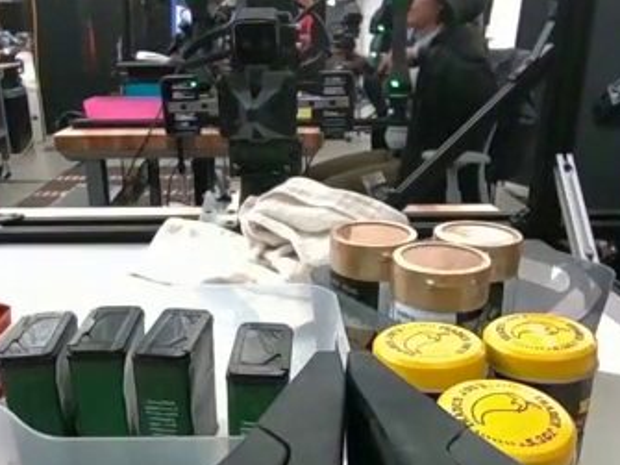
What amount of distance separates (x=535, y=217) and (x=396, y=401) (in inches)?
29.53

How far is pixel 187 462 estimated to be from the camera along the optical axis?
29.1 centimetres

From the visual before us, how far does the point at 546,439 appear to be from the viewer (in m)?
0.205

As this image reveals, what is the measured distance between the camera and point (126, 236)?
2.464 feet

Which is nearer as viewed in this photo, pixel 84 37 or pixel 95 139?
pixel 95 139

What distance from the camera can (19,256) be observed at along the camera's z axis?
0.694 m

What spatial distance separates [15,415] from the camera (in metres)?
0.274

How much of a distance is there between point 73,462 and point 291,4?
49.9 centimetres

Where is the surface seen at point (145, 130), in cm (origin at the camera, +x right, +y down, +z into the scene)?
(-48.6, -29.7, 177.6)

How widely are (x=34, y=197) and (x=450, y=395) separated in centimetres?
459.8

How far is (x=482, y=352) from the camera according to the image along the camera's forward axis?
24.8 centimetres

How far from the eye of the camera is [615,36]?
229.9 centimetres

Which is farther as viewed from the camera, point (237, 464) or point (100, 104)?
point (100, 104)

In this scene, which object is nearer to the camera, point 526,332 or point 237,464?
point 237,464

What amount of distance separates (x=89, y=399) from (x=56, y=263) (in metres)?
0.410

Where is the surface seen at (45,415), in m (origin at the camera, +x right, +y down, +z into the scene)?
(-0.140, 0.097, 0.306)

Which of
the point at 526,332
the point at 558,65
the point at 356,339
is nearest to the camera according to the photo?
the point at 526,332

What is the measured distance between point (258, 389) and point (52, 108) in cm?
508.3

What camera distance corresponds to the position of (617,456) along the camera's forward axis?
0.991ft

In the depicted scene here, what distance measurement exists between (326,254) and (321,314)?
7.00 inches

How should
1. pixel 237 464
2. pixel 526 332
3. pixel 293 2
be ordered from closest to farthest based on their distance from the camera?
pixel 237 464, pixel 526 332, pixel 293 2

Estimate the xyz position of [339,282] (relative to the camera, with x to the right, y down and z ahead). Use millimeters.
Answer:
(20, 35, 417)

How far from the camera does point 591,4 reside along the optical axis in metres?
0.690
